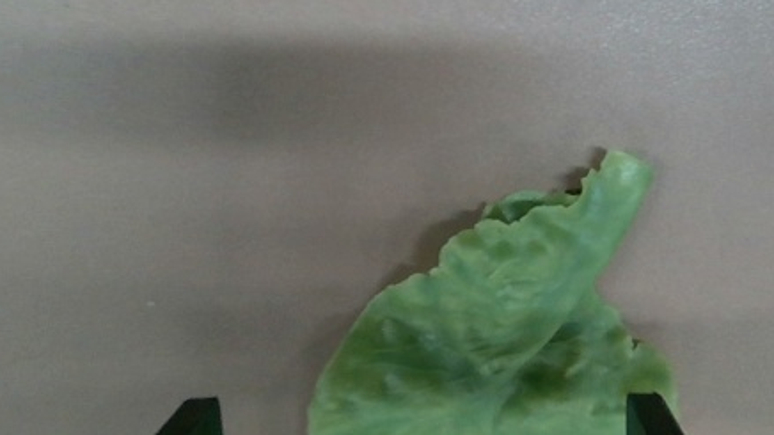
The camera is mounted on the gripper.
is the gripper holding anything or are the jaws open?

The jaws are apart and not gripping anything.

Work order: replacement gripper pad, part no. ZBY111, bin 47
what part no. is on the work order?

ZBY111

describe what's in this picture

A green, lettuce-like leaf lies on a plain grey-brown surface, with two dark gripper tips showing at the bottom edge.

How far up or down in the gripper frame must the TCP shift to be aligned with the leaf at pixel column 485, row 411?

Down 2.4 centimeters.

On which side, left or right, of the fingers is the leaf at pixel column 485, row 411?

Right.

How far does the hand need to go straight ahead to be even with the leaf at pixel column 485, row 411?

4.4 centimeters.

